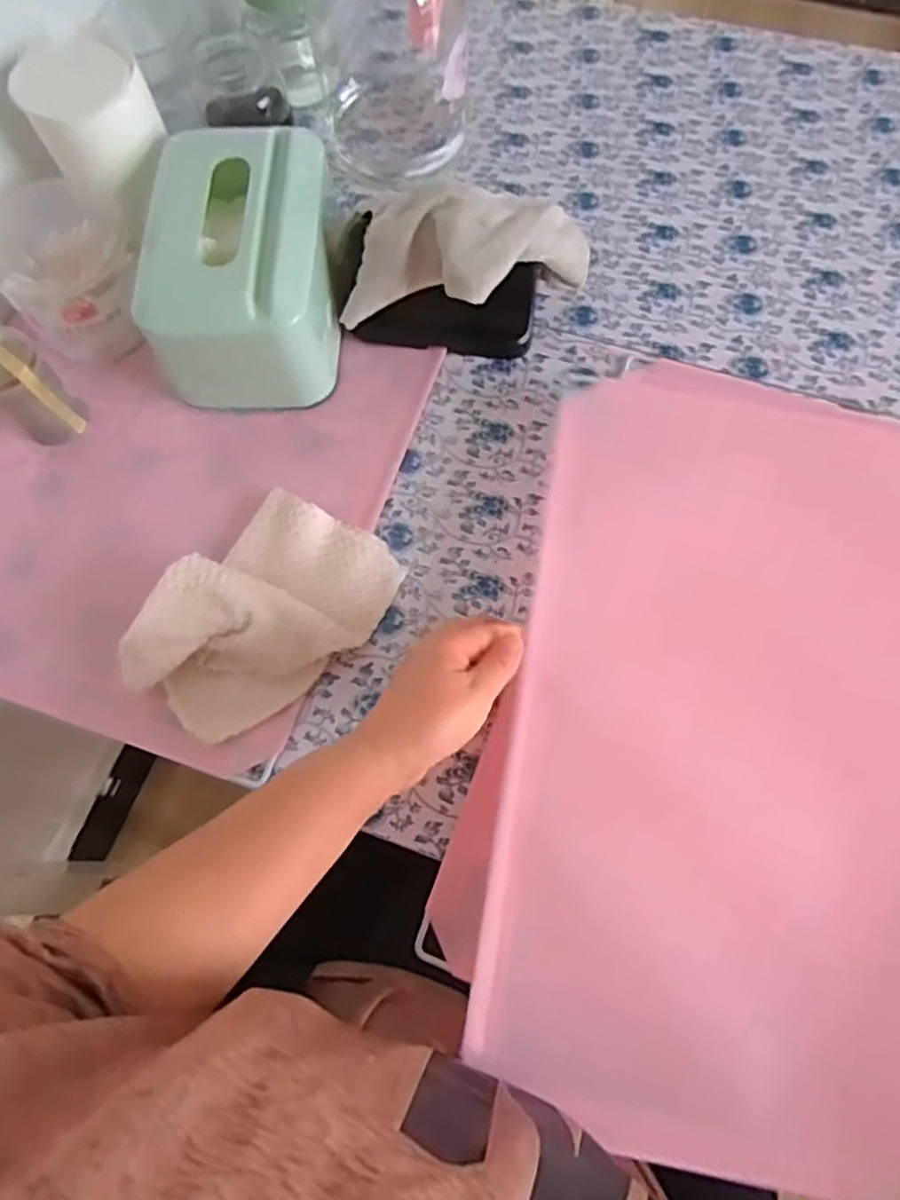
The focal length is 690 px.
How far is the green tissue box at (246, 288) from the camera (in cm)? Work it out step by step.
Edge pixels: (236, 127), (236, 411)
Actual size: about 20.6 cm
Size in the image = 411 - 127 = 284 px
Distance = focal length * actual size / size in the image = 690 * 20.6 / 284 = 50.0 cm
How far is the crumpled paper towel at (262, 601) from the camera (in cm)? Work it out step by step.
Edge pixels: (173, 715), (380, 539)
Actual size: about 17.3 cm
Size in the image = sqrt((380 - 173)^2 + (715 - 539)^2) = 272 px
Distance = focal length * actual size / size in the image = 690 * 17.3 / 272 = 43.9 cm
